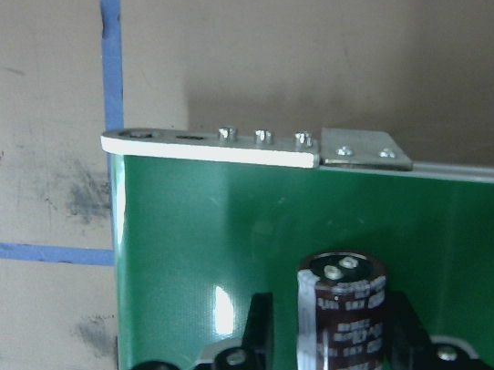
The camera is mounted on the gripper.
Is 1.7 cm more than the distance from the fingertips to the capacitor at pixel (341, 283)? no
